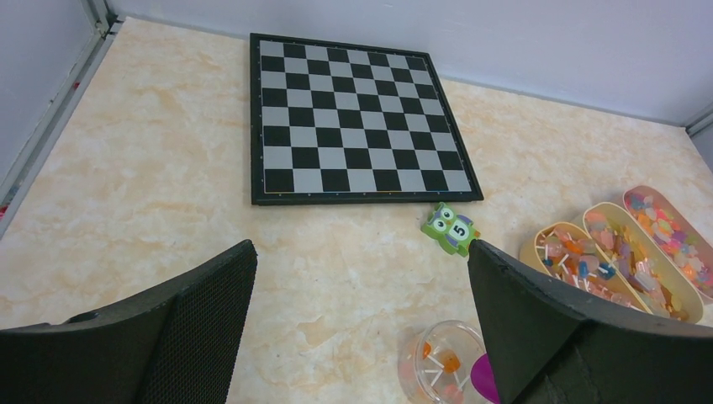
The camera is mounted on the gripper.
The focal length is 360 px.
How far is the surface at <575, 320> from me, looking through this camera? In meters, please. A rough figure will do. 0.08 meters from the camera.
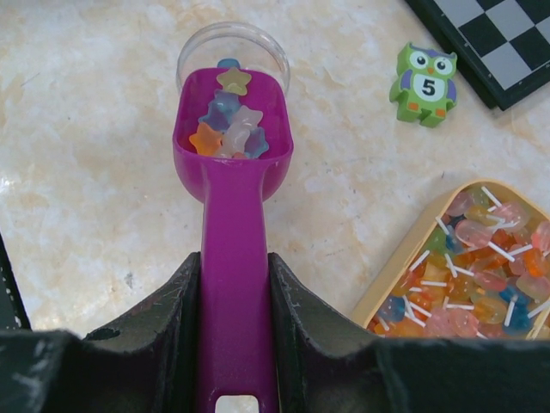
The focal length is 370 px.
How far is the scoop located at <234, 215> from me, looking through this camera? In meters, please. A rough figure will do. 0.13 meters from the camera.
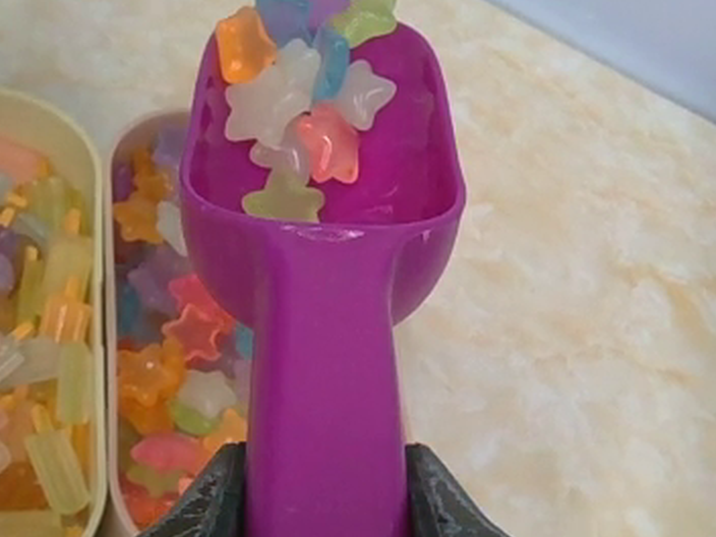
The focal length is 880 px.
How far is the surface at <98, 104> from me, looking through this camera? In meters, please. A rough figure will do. 0.39 meters from the camera.
